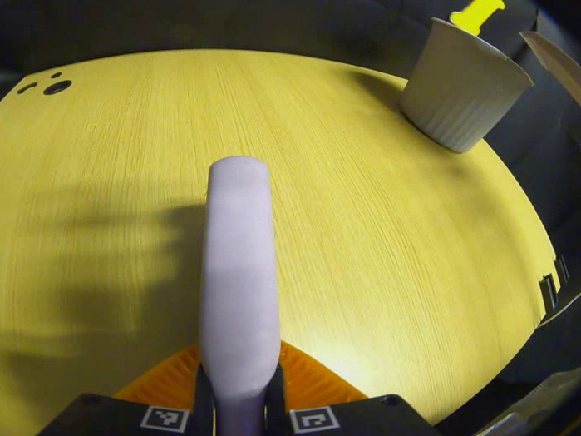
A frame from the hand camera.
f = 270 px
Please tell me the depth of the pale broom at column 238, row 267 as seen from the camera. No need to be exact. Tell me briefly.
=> 11 centimetres.
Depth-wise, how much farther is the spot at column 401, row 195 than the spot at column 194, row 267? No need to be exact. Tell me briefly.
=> My estimate is 11 centimetres.
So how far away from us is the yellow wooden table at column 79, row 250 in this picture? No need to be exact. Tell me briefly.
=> Estimated at 16 centimetres.
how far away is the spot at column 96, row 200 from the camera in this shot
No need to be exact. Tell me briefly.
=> I'd estimate 19 centimetres.
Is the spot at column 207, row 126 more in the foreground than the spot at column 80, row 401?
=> No.
